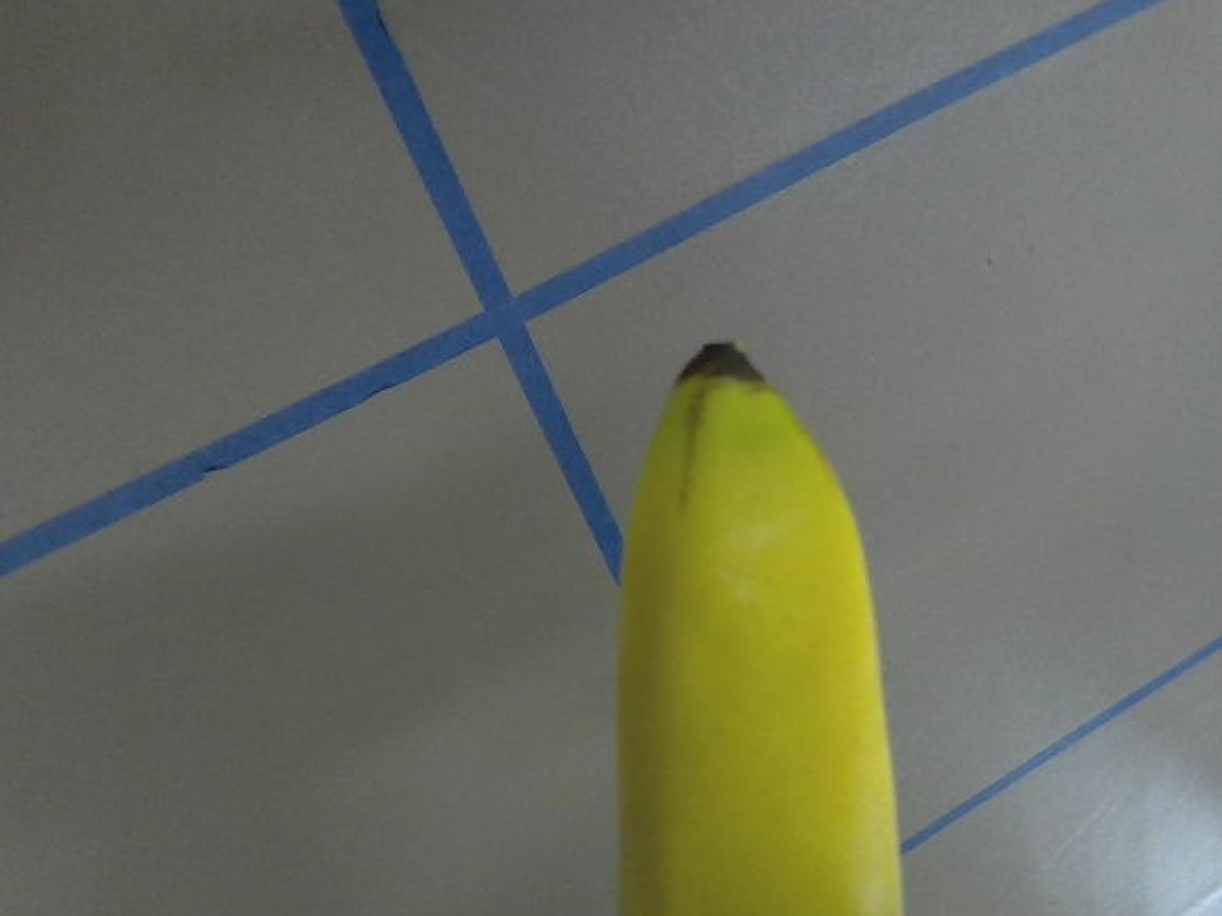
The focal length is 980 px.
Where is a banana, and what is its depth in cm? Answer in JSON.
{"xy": [756, 794], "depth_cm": 13.4}
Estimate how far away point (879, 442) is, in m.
0.41
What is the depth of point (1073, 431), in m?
0.46
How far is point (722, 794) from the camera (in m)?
0.13
